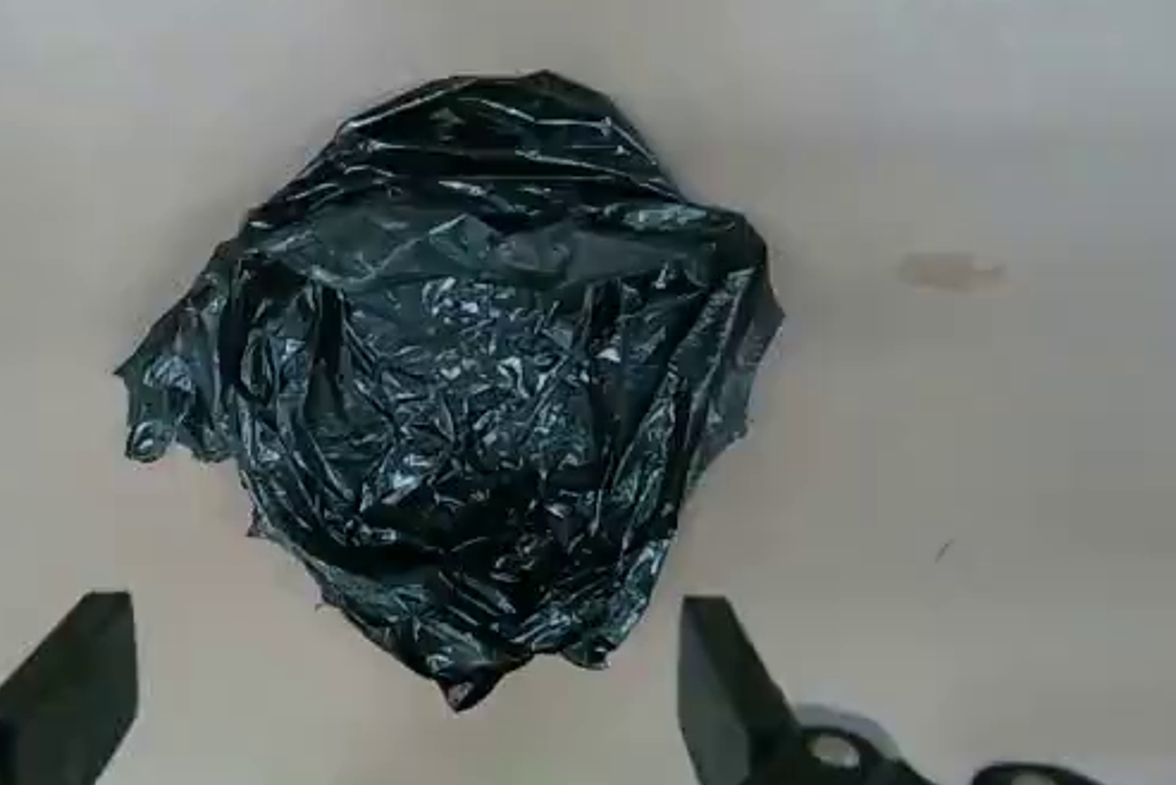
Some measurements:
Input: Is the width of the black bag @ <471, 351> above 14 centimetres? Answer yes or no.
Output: yes
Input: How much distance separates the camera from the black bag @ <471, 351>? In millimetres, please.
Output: From the viewpoint of this photo, the black bag @ <471, 351> is 597 millimetres away.
